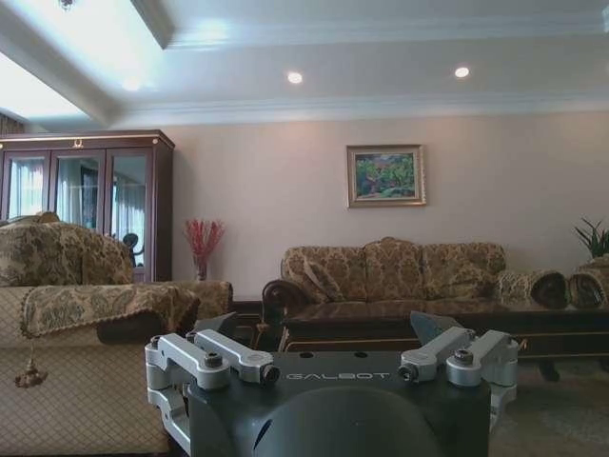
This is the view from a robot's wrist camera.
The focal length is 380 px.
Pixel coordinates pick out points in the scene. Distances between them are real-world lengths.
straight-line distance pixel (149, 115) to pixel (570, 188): 4.31 m
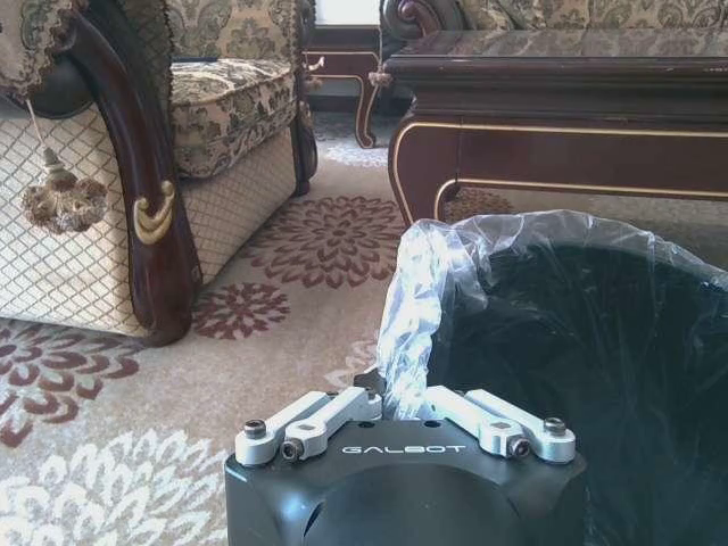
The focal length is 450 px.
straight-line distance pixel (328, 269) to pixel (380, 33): 1.11 m
